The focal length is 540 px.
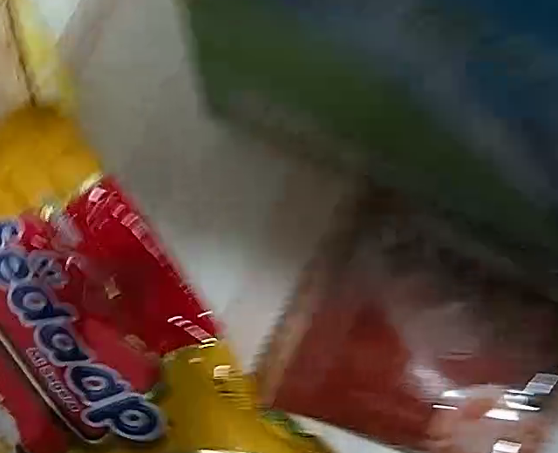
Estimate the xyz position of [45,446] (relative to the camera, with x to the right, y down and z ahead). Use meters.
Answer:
(-0.052, 0.049, 0.105)

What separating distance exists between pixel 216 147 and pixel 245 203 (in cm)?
1.8

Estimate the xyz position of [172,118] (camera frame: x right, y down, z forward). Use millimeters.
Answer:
(-30, -32, 152)

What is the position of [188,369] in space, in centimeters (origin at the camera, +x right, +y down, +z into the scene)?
(-2.0, 3.1, 11.4)

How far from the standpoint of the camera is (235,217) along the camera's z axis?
0.150 m

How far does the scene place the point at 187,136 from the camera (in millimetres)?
152

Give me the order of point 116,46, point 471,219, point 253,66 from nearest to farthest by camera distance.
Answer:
point 253,66 < point 471,219 < point 116,46

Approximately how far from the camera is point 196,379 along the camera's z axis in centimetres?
11.3

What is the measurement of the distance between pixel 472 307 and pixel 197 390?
0.084 meters

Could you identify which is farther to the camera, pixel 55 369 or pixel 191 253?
pixel 191 253

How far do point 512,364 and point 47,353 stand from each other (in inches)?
5.10

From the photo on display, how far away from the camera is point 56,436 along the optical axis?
0.105 metres

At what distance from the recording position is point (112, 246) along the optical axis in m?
0.117

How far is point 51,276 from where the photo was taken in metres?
0.112

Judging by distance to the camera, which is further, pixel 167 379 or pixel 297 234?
pixel 297 234

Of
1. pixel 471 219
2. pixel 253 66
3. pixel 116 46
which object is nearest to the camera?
pixel 253 66

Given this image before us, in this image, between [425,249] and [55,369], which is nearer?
[55,369]

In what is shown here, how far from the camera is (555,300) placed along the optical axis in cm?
15.0

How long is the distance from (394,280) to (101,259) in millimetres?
80

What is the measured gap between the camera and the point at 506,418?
0.144 m

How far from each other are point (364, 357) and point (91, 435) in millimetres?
76

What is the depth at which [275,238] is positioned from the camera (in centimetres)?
15.0

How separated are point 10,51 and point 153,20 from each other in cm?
4.6
